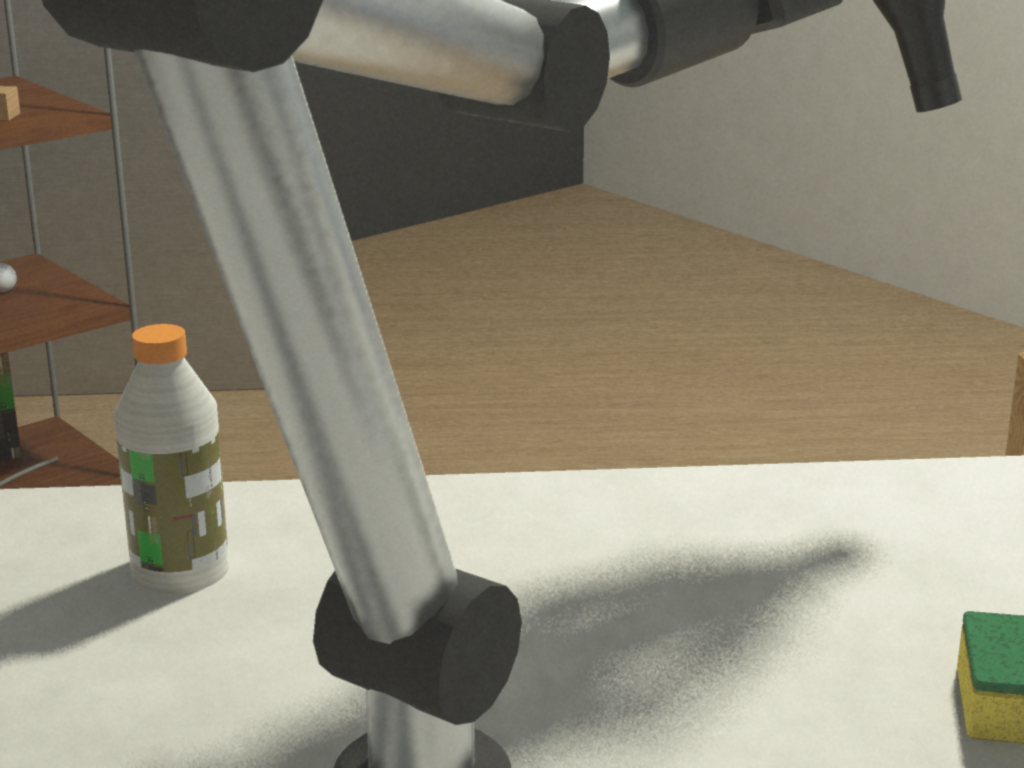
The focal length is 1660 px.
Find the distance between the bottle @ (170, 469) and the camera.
~0.97 m
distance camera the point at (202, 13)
~0.51 m
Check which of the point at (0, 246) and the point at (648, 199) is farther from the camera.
The point at (648, 199)
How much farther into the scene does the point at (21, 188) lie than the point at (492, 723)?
~2.20 m
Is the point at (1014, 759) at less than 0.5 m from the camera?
Nope
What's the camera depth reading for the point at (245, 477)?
~2.93 m
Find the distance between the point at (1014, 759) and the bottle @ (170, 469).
~0.49 m
